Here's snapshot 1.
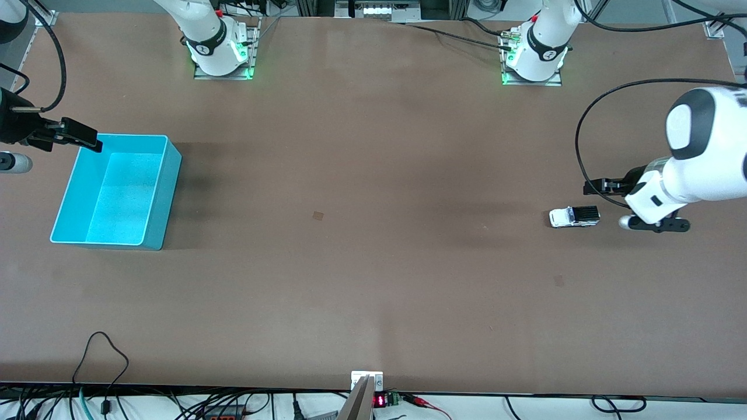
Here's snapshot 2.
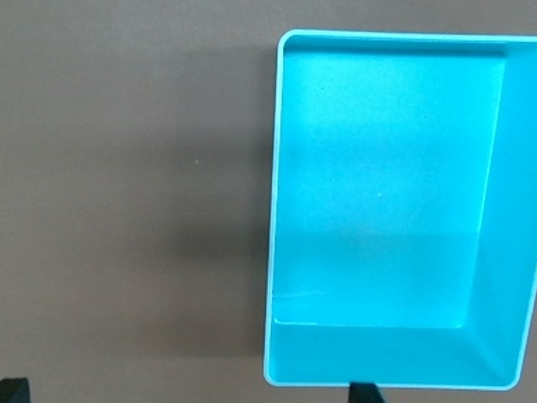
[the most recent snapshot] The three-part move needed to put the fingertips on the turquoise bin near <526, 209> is 11.1 inches right, 0.5 inches up and 12.8 inches forward.
